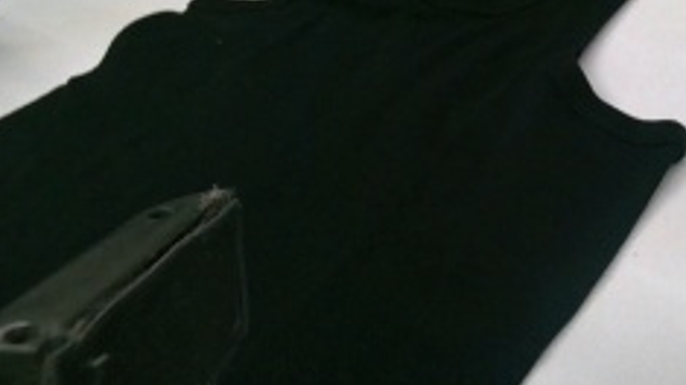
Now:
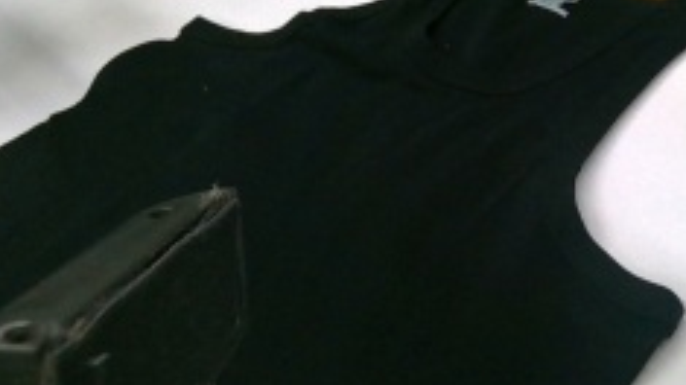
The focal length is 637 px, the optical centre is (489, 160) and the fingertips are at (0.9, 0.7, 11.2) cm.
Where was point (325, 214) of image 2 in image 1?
[345, 115]
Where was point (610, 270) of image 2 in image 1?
[619, 119]
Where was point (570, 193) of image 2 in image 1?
[575, 71]
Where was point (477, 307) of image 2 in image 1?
[500, 160]
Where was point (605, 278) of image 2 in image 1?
[616, 125]
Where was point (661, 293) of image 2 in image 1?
[669, 126]
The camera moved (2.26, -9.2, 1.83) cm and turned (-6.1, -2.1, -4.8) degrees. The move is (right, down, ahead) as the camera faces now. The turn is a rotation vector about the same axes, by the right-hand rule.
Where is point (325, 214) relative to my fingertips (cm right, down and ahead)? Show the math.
Same point in image 1: (345, 115)
Lens distortion: small
With the camera's turn undone = (345, 115) rotated by (6.1, 2.1, 4.8) degrees = (375, 36)
Parallax in y = 36 - 214 = -178 px
Pixels from centre = 36 - 160 = -124 px
Depth = (focal length × move down - pixels from centre × move ahead) / parallax = (637 × (-9.2) - (-124) × 1.83) / (-178) = (-5860.4 - (-226.92)) / (-178) = -5633.48 / (-178) = 31.6 cm
Right of the camera = (x - centre x) × depth / focal length = (325 - 489) × 31.6 / 637 = -8.1 cm
Down from the camera = (y - centre y) × depth / focal length = (214 - 160) × 31.6 / 637 = 2.7 cm
Offset = (right, down, depth) - fingertips = (-8.1, 2.7, 31.6) - (0.9, 0.7, 11.2) = (-9.0, 2.0, 20.4) cm
Would the fingertips close on that exact spot? no
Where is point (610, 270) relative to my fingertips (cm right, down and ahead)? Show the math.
Same point in image 1: (619, 119)
Lens distortion: small
With the camera's turn undone = (619, 119) rotated by (6.1, 2.1, 4.8) degrees = (651, 62)
Parallax in y = 62 - 270 = -208 px
Pixels from centre = 62 - 160 = -98 px
Depth = (focal length × move down - pixels from centre × move ahead) / parallax = (637 × (-9.2) - (-98) × 1.83) / (-208) = (-5860.4 - (-179.34)) / (-208) = -5681.06 / (-208) = 27.3 cm
Right of the camera = (x - centre x) × depth / focal length = (610 - 489) × 27.3 / 637 = 5.2 cm
Down from the camera = (y - centre y) × depth / focal length = (270 - 160) × 27.3 / 637 = 4.7 cm
Offset = (right, down, depth) - fingertips = (5.2, 4.7, 27.3) - (0.9, 0.7, 11.2) = (4.3, 4.0, 16.1) cm
Would the fingertips close on that exact spot? no
